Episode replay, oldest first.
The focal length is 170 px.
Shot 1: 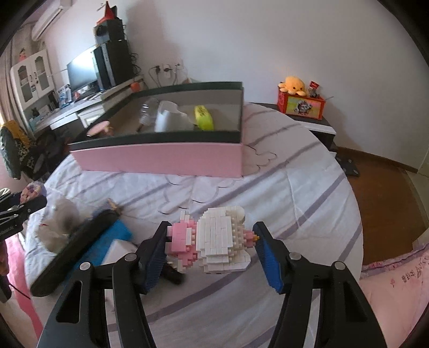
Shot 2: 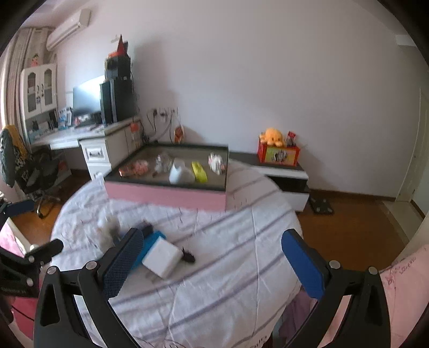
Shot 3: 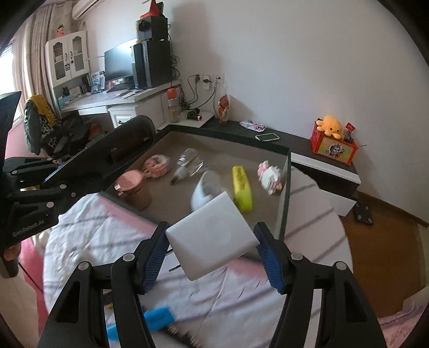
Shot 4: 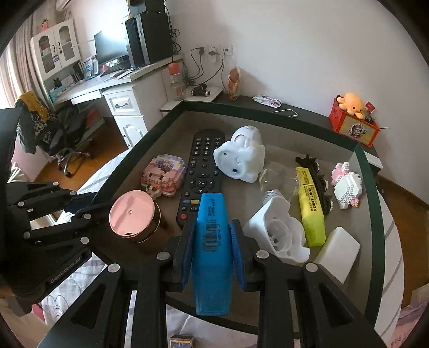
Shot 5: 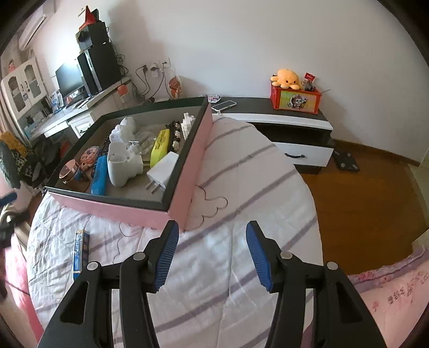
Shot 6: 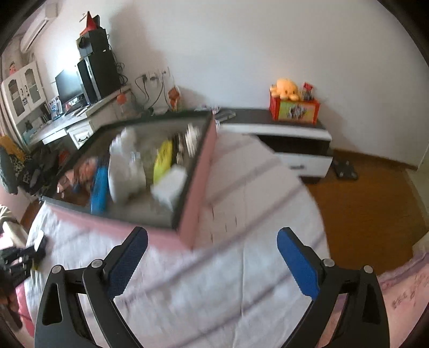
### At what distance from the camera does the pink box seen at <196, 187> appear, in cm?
18.6

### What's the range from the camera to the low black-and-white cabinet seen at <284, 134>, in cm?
86.2

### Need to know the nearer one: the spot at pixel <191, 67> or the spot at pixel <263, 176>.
spot at pixel <263, 176>

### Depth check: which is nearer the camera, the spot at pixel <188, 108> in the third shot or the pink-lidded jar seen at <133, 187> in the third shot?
pink-lidded jar seen at <133, 187> in the third shot

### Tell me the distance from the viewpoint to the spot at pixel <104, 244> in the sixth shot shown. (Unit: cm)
17.7

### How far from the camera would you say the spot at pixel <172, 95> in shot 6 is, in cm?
103.8

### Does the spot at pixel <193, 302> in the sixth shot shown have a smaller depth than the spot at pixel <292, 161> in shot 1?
yes

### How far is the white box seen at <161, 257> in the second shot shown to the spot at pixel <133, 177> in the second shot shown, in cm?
21.6

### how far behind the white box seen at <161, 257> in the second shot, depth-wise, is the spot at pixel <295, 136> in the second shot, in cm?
111.1

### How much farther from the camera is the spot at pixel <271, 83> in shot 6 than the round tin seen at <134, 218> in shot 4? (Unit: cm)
84.5

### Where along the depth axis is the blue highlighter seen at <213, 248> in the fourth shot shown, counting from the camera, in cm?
9.8

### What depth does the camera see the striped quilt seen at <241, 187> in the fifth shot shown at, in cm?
20.3

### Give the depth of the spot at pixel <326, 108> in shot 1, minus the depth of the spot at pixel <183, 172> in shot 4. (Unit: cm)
84.1

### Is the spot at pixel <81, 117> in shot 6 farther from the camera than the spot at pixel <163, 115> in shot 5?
yes

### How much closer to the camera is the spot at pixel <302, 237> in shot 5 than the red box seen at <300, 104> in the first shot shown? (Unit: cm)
75.5

